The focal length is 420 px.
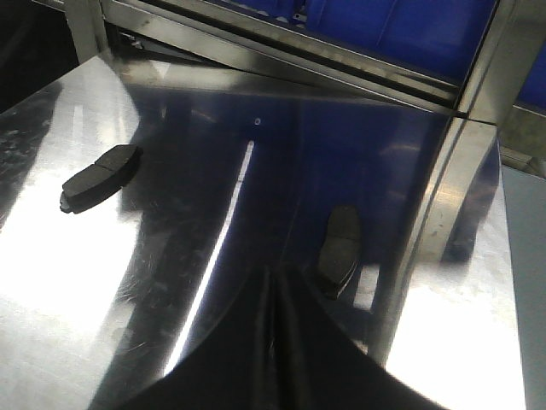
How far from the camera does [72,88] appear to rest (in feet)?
1.946

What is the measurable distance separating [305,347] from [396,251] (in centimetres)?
35.4

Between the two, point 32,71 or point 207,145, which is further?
point 32,71

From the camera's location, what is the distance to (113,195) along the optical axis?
438 mm

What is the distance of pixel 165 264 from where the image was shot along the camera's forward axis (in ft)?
1.168

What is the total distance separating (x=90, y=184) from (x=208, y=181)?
12.0 cm

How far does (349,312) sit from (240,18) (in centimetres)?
49.6

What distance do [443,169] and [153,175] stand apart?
1.120 ft

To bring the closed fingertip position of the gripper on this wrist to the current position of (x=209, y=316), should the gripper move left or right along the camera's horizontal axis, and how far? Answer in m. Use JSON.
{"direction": "left", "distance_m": 0.049}

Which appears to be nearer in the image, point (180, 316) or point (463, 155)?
point (180, 316)

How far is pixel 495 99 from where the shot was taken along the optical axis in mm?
572

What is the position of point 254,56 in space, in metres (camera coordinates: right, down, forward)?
(-0.027, -0.205, 0.648)

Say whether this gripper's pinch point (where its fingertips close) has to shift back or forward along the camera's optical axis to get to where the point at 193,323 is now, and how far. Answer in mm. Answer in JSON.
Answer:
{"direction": "forward", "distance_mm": 198}

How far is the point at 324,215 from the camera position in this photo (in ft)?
1.384

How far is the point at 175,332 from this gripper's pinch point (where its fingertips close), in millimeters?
217

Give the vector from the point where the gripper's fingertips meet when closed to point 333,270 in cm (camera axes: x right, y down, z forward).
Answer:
(5.2, 3.8, 23.9)

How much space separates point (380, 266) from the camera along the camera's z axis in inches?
15.01

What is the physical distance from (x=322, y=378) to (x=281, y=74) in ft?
2.054

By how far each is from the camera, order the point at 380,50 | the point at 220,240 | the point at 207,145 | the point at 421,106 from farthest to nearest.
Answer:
the point at 380,50, the point at 421,106, the point at 207,145, the point at 220,240

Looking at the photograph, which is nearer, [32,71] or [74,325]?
[74,325]

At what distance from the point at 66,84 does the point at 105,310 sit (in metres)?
0.388

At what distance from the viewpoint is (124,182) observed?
453 millimetres

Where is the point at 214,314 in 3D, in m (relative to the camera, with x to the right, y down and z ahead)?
(-0.045, 0.096, 0.326)

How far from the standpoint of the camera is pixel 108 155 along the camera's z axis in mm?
465

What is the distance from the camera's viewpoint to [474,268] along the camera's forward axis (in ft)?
1.301

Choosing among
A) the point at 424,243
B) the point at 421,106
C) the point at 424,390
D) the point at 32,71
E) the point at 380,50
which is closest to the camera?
the point at 424,390

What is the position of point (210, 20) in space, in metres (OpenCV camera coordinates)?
(-0.099, -0.273, 0.679)
